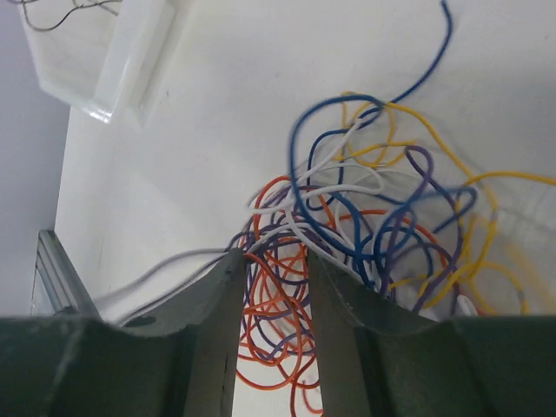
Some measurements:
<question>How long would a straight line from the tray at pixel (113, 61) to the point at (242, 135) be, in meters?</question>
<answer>0.148</answer>
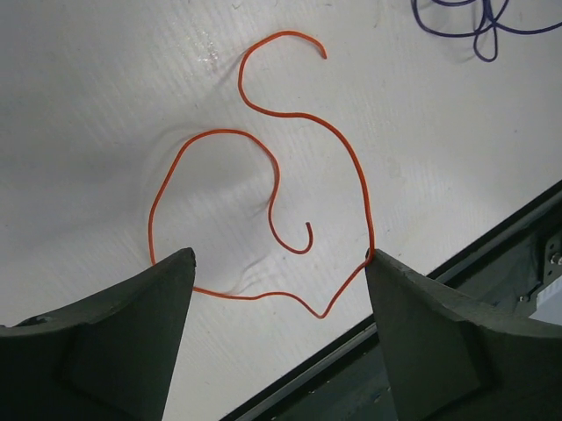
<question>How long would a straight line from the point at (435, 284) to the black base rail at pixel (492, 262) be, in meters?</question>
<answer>0.277</answer>
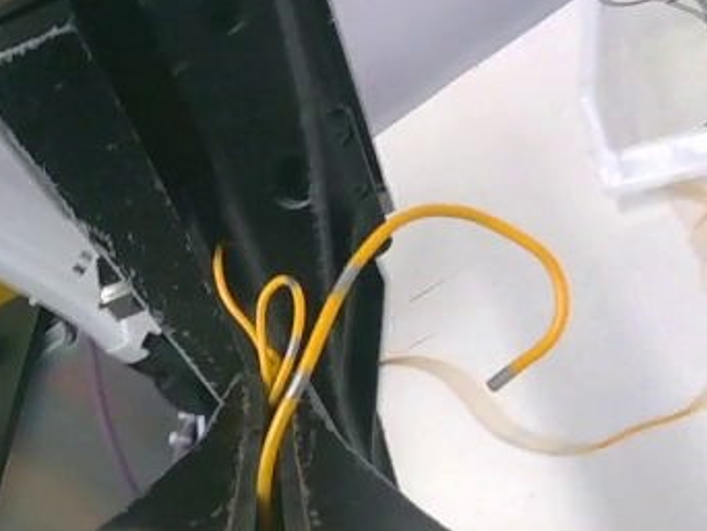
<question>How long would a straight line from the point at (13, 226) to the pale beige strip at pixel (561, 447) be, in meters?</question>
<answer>0.353</answer>
